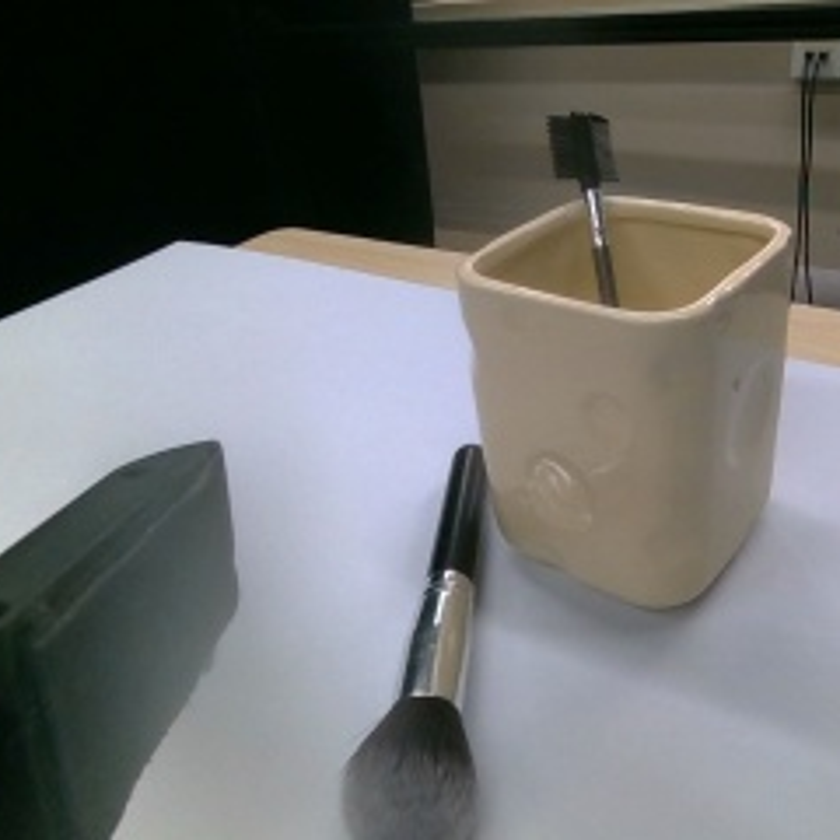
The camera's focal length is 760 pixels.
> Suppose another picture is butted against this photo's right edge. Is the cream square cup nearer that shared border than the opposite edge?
yes
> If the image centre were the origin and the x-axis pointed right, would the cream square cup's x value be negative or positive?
positive
